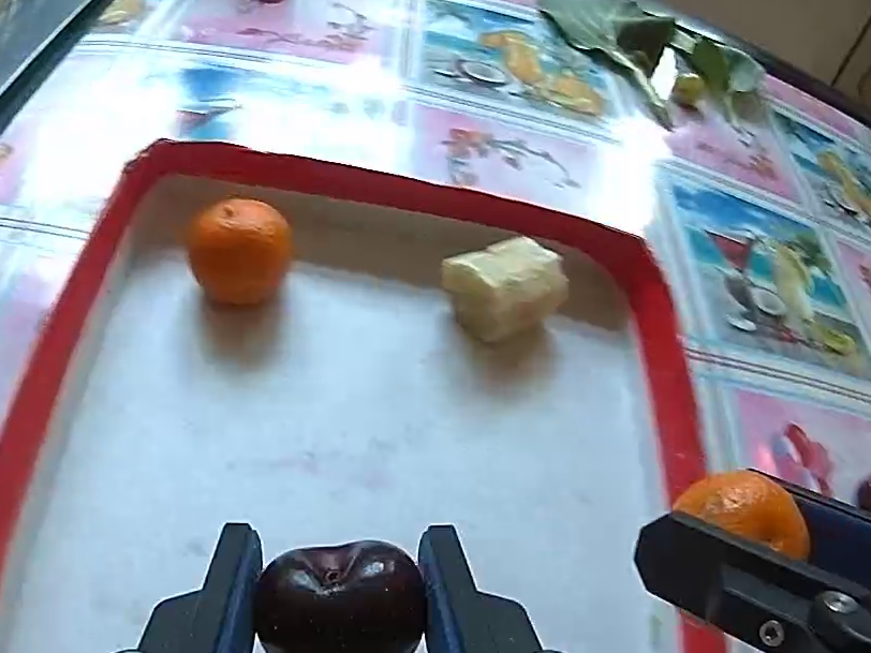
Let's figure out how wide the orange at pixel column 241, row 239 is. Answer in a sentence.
The orange at pixel column 241, row 239 has a width of 3.3cm.

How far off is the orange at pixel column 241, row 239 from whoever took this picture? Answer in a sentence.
From the lens, the orange at pixel column 241, row 239 is about 20.3cm away.

